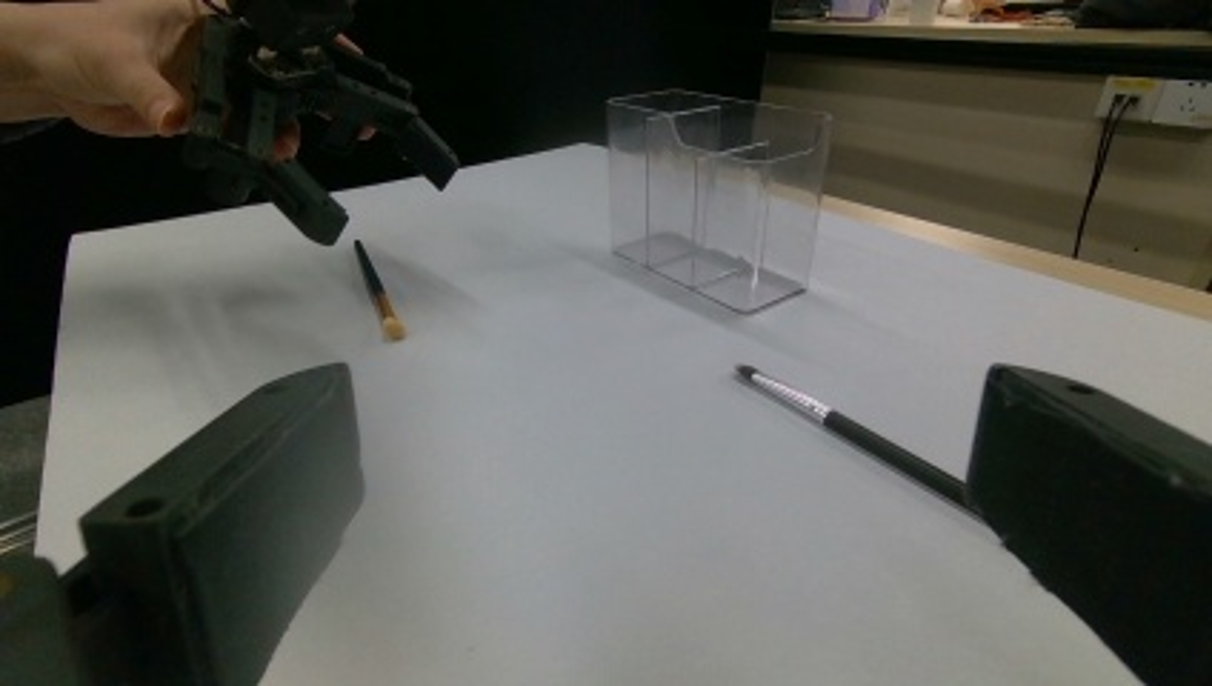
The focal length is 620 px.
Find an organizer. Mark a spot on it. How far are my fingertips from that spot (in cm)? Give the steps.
Where the fingertips would meet: pixel (654, 378), depth ~ 11.2 cm
Organizer: pixel (718, 158), depth ~ 31.9 cm
Forward = object depth - fingertip depth = 31.9 - 11.2 = 20.7 cm
Right of the fingertips ~ 5.0 cm
Down from the fingertips ~ -10.0 cm
Distance = sqrt(forward**2 + right**2 + down**2) = sqrt(20.7**2 + 5.0**2 + (-10.0)**2) = 23.5 cm
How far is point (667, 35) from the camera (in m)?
1.22
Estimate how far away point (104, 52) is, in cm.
28.4
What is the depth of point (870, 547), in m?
0.20
